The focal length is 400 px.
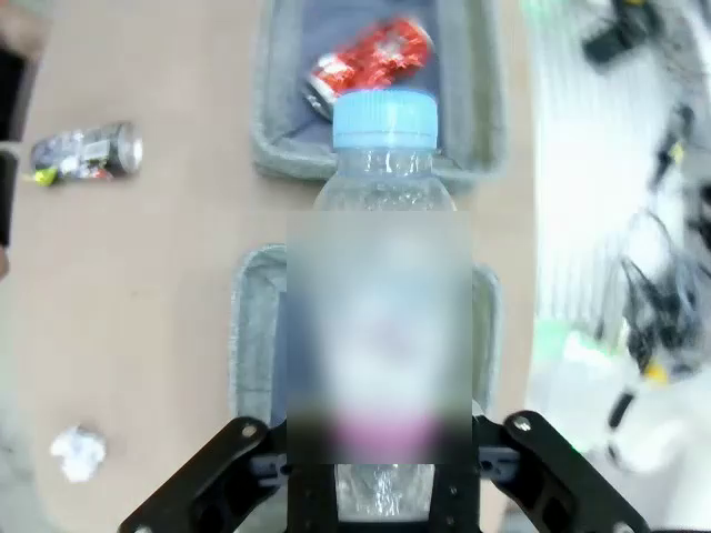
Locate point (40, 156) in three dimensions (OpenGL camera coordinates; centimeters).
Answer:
(-30.7, 11.2, -28.6)

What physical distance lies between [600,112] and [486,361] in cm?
57.1

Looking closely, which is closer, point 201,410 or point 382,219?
point 382,219

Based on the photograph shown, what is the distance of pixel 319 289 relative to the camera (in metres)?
0.10

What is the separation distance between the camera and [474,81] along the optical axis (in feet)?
1.29

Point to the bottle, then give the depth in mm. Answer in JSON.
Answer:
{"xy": [383, 189], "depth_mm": 96}

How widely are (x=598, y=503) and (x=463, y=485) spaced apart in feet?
0.11

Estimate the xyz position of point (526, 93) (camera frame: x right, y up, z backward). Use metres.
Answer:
(0.198, 0.215, -0.422)

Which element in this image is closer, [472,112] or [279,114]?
[279,114]

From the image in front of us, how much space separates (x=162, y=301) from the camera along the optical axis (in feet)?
1.18

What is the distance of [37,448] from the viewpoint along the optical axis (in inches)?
13.02

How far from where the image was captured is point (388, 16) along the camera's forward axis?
1.259 ft

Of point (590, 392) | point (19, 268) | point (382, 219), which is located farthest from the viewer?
point (590, 392)

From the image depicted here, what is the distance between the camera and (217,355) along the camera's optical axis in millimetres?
371

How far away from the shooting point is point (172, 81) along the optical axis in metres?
0.35

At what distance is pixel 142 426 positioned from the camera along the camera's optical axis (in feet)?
1.18

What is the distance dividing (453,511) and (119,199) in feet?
1.30

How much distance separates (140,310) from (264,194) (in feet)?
0.56
